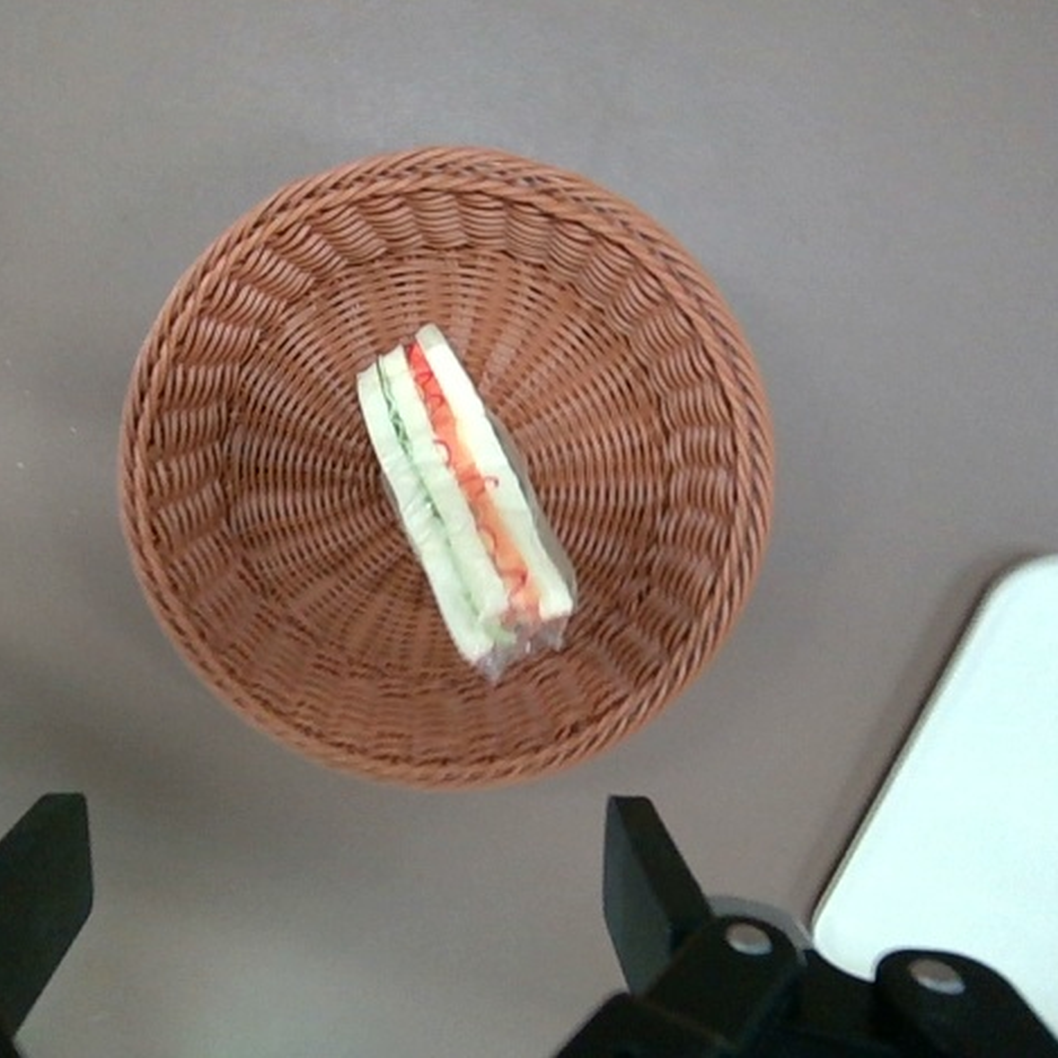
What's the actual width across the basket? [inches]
11.4 in.
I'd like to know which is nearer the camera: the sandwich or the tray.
The sandwich.
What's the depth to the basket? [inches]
17.3 in.
